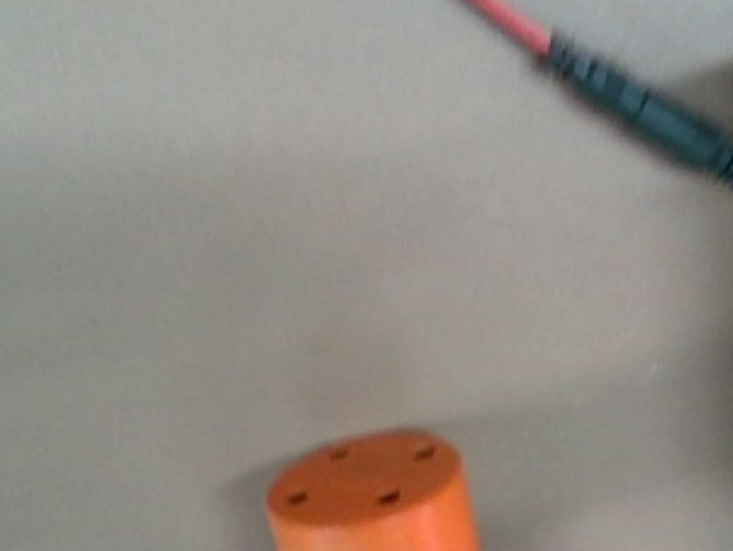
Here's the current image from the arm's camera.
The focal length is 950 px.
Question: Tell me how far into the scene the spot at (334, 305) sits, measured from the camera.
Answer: 22.3 cm

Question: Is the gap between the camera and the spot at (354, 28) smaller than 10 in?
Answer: Yes

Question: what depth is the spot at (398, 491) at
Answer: 20.2 cm

